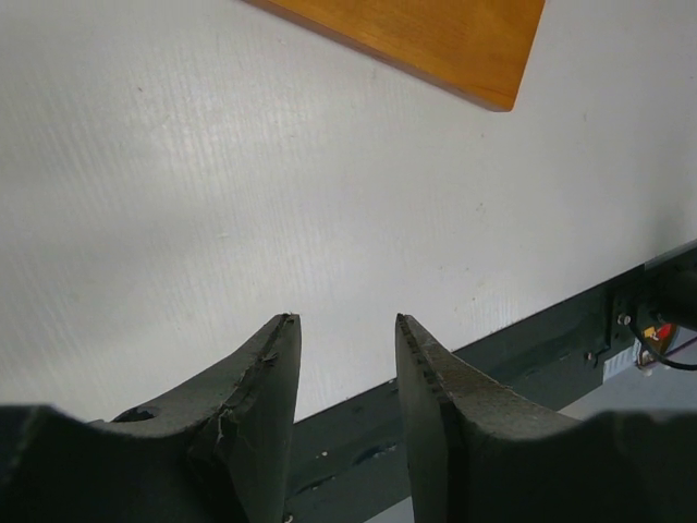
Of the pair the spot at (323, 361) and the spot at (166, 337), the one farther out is the spot at (323, 361).
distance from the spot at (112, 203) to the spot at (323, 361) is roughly 17 cm
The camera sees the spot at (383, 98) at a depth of 31 cm.
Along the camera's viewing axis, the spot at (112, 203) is 25 cm out.
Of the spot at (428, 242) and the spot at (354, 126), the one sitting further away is the spot at (428, 242).
